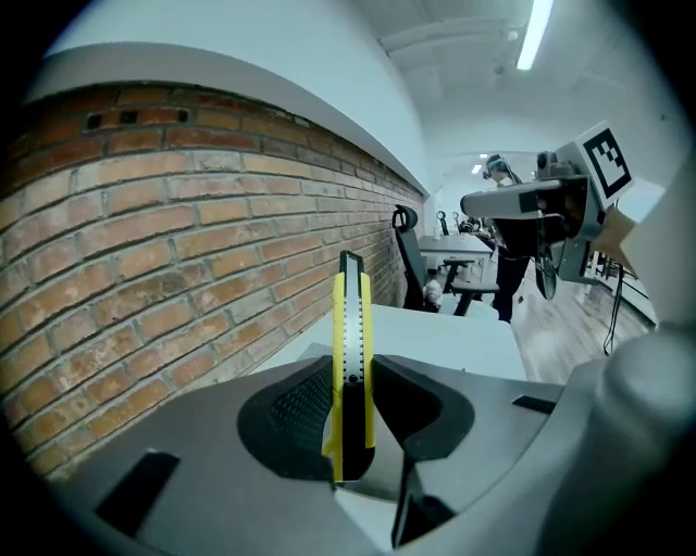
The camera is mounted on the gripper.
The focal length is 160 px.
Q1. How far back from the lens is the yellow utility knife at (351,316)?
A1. 0.107 meters

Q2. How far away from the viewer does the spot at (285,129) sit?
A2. 0.367 meters

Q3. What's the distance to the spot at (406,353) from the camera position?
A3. 0.358 meters

